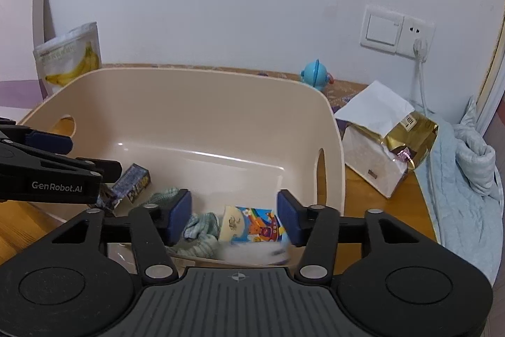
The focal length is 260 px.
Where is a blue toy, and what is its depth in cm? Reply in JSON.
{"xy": [315, 75], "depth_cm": 44.5}
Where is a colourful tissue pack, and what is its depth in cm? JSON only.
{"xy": [243, 224], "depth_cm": 24.0}
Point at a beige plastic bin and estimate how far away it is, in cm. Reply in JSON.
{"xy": [235, 138], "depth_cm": 32.4}
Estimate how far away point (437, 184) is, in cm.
36.4
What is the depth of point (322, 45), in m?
0.512
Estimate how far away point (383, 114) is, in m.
0.316
